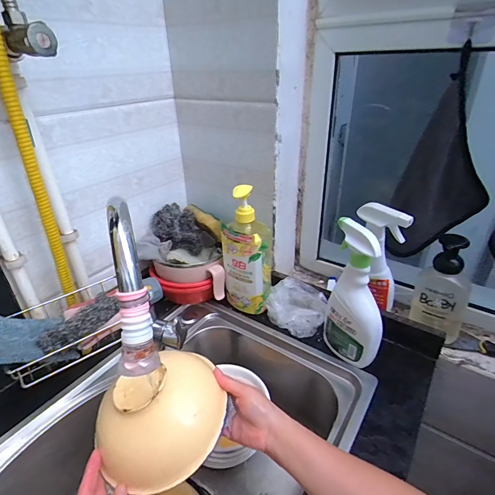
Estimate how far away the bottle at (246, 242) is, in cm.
65.1
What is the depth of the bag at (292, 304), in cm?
66.7
